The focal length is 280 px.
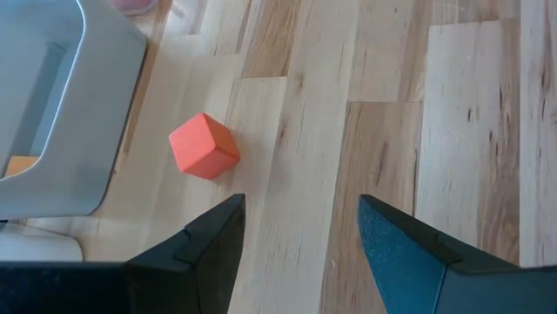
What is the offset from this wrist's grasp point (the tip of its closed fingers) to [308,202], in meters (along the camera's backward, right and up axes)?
(-0.064, 0.007, -0.007)

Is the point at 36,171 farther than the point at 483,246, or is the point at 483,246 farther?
the point at 36,171

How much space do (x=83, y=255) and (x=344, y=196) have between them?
0.217 meters

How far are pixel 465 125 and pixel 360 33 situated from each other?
0.089 metres

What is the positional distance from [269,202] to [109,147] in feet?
0.499

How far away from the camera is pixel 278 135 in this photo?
0.193 metres

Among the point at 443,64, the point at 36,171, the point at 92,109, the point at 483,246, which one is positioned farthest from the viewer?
the point at 92,109

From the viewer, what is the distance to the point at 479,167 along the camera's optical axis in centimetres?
14.4

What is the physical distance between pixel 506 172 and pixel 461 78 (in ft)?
0.186

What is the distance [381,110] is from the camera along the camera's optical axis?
0.560 feet

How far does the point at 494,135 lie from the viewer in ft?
0.476

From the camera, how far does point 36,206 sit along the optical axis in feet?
0.634

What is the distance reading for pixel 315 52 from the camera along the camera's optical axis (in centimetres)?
19.9

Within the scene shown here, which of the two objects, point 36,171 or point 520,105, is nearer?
point 520,105

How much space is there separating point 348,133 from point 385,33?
2.81 inches

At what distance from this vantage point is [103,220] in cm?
23.2

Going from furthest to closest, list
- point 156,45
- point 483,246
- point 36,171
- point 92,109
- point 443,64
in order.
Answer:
point 156,45 → point 92,109 → point 36,171 → point 443,64 → point 483,246

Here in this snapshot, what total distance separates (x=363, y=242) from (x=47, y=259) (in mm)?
228

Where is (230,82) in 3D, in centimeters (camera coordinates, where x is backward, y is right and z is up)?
(-22.1, -3.9, 6.0)

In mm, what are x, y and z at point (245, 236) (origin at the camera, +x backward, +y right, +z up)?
(-183, -22, -50)

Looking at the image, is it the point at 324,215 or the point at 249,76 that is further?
the point at 249,76

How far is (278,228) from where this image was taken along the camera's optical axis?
176 millimetres

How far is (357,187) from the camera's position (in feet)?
0.540

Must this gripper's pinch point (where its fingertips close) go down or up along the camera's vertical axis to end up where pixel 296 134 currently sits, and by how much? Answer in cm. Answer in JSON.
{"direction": "up", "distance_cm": 3.6}

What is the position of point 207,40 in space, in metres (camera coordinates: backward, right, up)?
(-0.241, -0.063, 0.102)

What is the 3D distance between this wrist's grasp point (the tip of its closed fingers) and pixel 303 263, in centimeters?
6.9

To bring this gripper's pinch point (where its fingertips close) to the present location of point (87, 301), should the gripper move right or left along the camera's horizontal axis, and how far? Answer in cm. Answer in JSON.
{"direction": "left", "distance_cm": 3.5}
